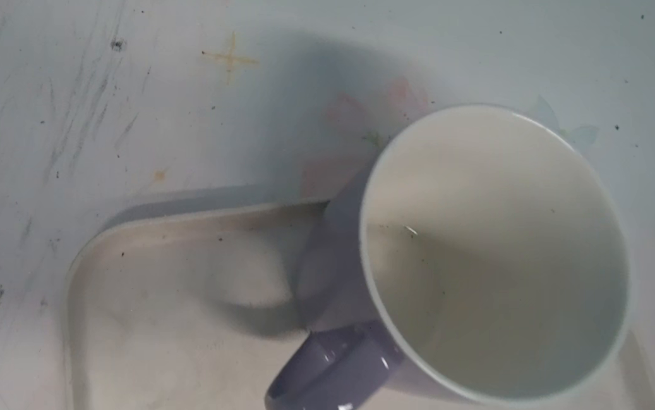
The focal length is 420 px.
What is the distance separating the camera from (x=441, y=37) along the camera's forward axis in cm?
28.7

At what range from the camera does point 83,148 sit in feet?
0.639

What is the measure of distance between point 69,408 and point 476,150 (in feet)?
0.617

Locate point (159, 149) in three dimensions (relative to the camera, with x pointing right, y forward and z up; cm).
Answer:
(-8.7, 20.8, 2.7)

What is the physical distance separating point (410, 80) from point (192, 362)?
0.190 m

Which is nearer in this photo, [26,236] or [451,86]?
[26,236]

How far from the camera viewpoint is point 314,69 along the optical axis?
0.249 metres

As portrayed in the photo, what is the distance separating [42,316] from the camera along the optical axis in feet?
0.542

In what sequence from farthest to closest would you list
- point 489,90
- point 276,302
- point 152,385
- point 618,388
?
point 489,90
point 618,388
point 276,302
point 152,385

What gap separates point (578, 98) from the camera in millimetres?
306

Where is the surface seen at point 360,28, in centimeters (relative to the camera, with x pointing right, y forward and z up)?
(1.5, 26.8, 9.4)

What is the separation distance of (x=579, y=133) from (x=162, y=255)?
0.251 metres

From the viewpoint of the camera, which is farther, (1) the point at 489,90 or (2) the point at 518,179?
(1) the point at 489,90

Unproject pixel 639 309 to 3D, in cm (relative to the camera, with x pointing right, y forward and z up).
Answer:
(16.0, 27.1, -5.4)

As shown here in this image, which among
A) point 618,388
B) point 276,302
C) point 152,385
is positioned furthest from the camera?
point 618,388

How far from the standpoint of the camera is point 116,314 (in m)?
0.175

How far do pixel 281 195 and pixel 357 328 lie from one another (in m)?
0.099

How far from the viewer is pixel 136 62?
21.8 cm

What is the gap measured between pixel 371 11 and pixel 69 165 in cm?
19.2

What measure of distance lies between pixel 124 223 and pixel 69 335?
0.053 m

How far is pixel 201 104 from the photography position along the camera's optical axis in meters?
0.222

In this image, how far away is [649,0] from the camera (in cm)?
35.5

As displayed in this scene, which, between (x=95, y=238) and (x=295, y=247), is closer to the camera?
(x=95, y=238)
